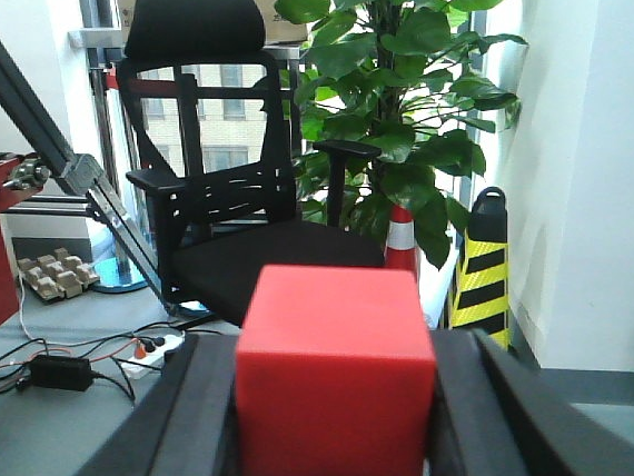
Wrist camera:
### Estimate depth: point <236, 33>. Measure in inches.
60.9

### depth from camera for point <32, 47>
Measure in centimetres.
212.5

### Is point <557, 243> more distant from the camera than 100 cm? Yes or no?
Yes

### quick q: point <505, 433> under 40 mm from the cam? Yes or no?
No

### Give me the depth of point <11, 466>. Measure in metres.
1.420

